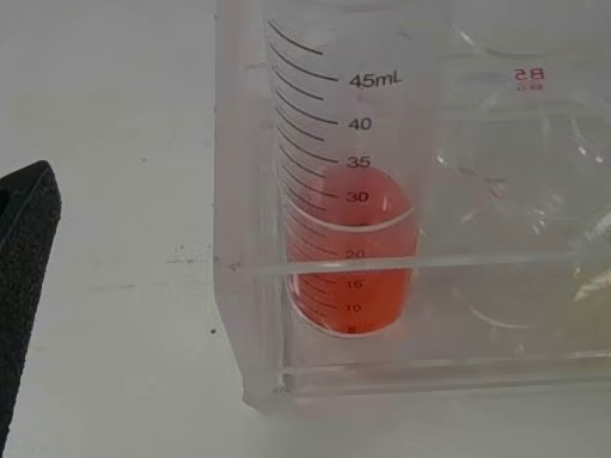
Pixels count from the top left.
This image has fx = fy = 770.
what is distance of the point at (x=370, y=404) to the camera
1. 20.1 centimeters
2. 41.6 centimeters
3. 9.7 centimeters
1
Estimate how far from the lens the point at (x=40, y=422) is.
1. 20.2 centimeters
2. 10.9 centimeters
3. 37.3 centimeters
1
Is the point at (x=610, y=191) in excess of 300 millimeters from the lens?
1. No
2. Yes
1
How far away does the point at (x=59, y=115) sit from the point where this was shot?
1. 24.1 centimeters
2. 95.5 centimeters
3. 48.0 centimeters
1
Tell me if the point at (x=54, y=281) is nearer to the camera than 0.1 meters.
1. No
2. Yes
1
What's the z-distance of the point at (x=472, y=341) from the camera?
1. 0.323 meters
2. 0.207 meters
2
